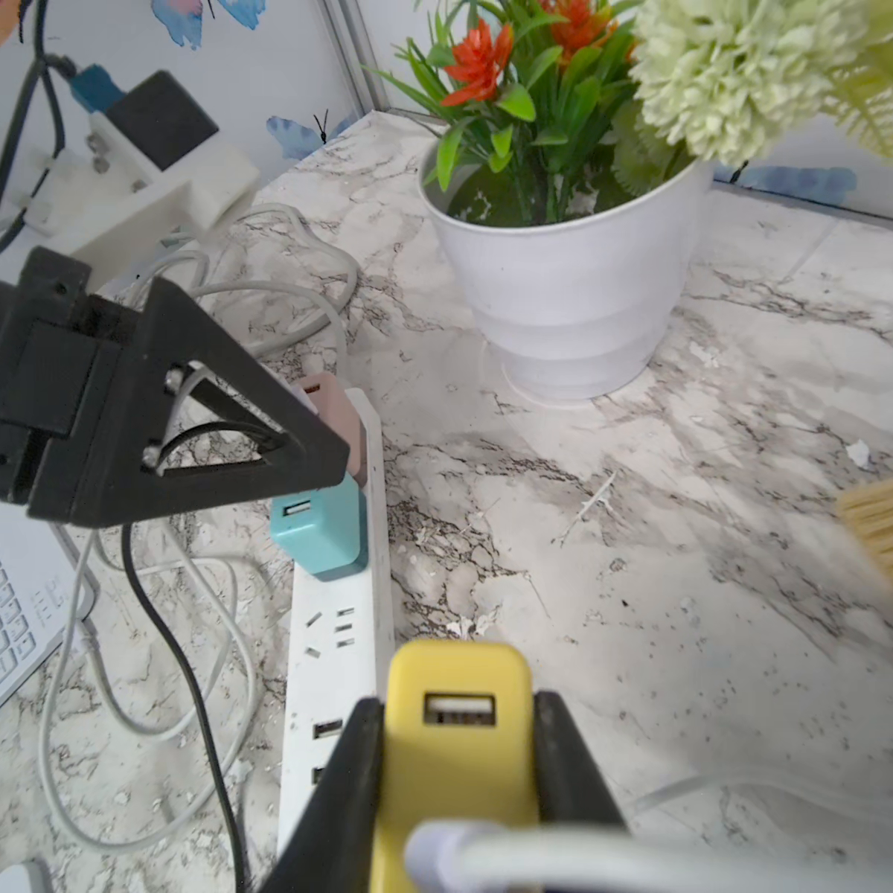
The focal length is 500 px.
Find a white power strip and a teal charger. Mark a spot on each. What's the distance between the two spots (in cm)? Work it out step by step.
White power strip: at (341, 632), depth ≈ 21.7 cm
Teal charger: at (318, 532), depth ≈ 20.2 cm
Difference across the image ≈ 4.4 cm
Depth difference = 21.7 - 20.2 = 1.5 cm
Total distance = √(difference across the image² + depth difference²) = √(4.4² + 1.5²) = 4.6 cm
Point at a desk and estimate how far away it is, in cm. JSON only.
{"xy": [731, 504], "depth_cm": 22.7}
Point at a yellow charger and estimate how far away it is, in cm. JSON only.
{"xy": [453, 782], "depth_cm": 7.8}
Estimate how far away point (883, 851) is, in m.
0.15
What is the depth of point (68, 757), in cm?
24.8
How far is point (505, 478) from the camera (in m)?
0.27
